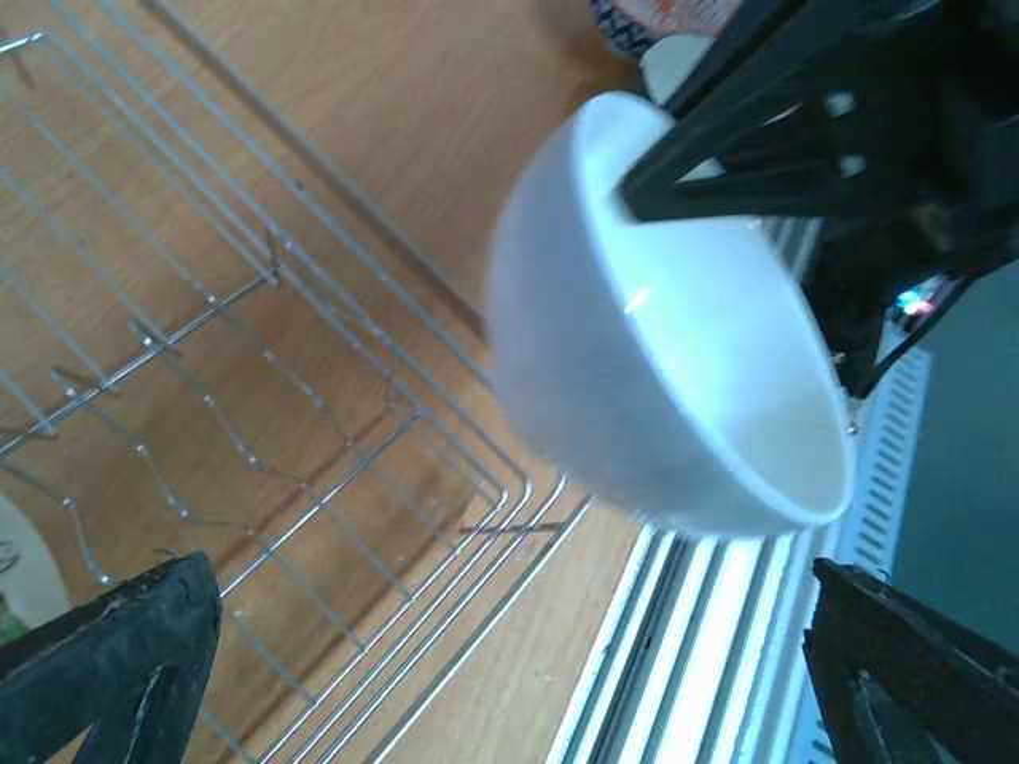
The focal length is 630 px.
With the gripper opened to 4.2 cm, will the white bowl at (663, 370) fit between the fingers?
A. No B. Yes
A. No
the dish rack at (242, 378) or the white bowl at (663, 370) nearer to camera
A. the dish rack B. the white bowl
B. the white bowl
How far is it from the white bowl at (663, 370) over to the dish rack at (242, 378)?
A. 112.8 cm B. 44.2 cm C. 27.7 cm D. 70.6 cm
C. 27.7 cm
